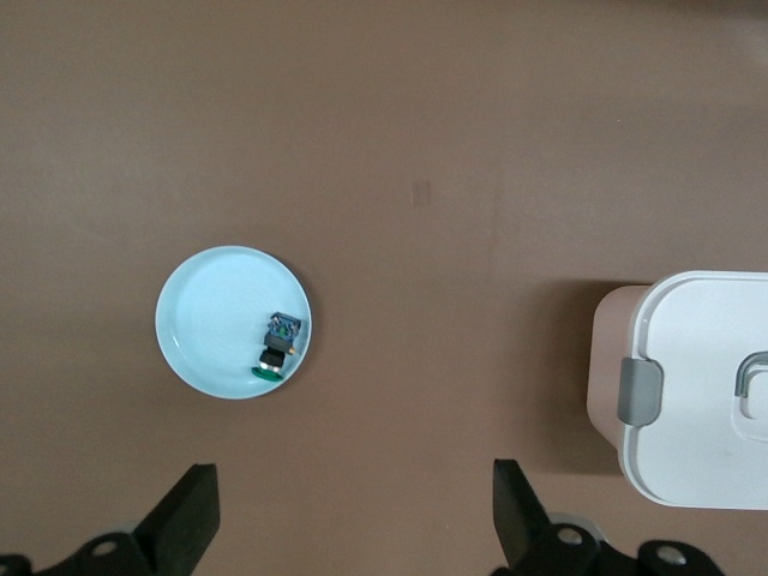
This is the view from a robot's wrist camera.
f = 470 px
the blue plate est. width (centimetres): 19
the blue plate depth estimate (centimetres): 57
